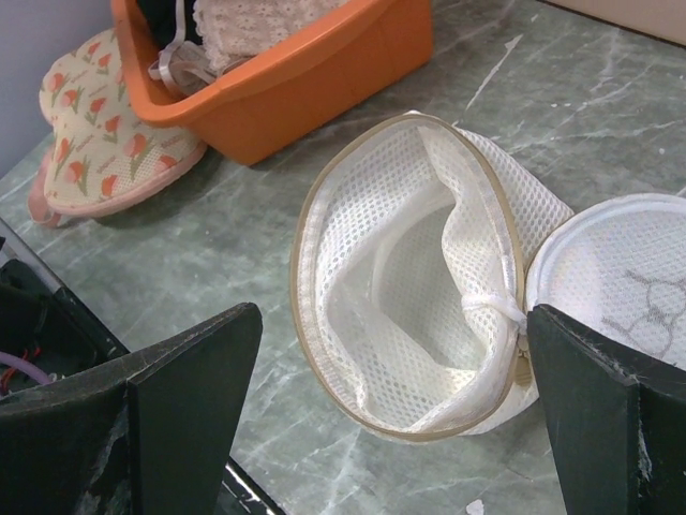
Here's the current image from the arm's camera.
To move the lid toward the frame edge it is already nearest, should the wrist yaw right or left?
Left.
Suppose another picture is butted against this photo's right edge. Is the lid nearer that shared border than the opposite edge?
Yes.
